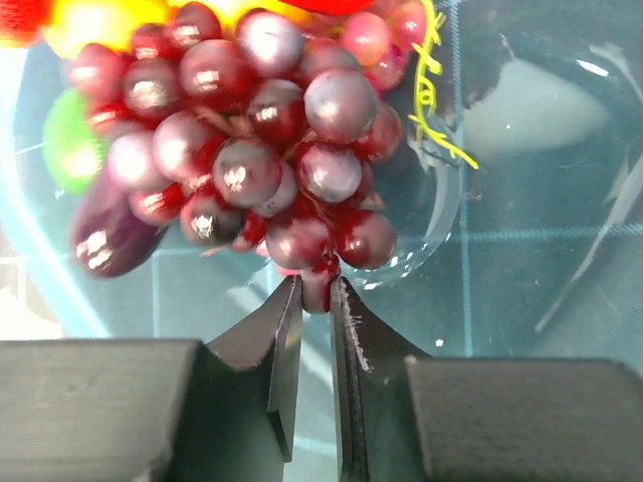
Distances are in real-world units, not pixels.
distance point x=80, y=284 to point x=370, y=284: 10.3 inches.
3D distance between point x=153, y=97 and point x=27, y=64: 14.6 inches.
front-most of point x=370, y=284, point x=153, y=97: Point x=153, y=97.
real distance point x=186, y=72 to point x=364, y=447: 4.4 inches.
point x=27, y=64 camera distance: 14.9 inches.
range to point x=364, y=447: 2.5 inches.
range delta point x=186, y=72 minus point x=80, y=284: -8.1 inches.
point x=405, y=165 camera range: 7.3 inches.
